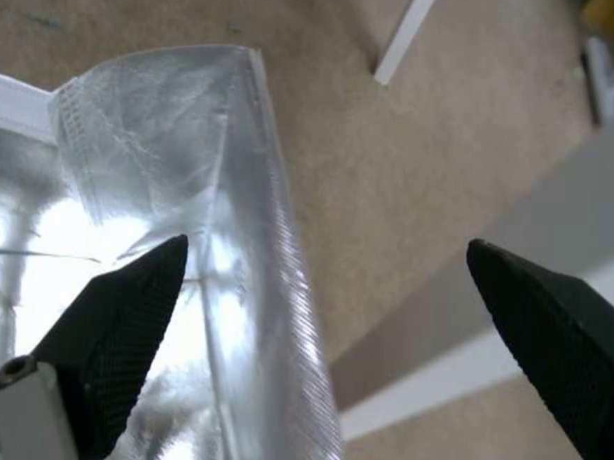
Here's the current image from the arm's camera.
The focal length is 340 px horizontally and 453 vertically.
line length the surface at (x=146, y=452) to the surface at (x=32, y=138): 0.27 m.
the surface at (x=146, y=452) to the surface at (x=32, y=138) depth separation: 0.17 m.
farther object (the surface at (x=364, y=451) | the surface at (x=184, y=10)): The surface at (x=184, y=10).
estimated depth of the surface at (x=425, y=218): 0.62 m.
